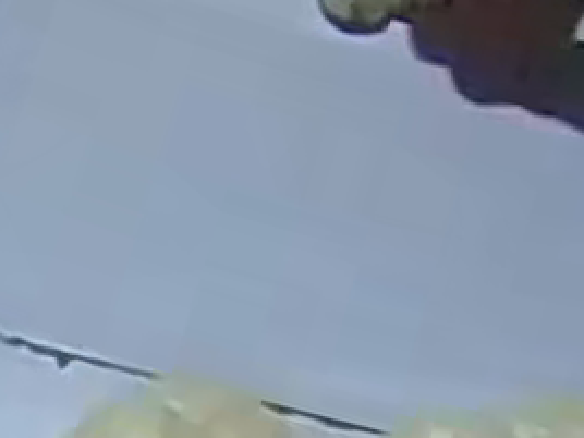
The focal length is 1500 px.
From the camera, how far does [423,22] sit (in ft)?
2.233

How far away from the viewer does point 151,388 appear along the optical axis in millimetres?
514

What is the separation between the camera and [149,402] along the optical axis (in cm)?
51.0

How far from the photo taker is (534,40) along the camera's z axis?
690 millimetres

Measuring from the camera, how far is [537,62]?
67.6 centimetres
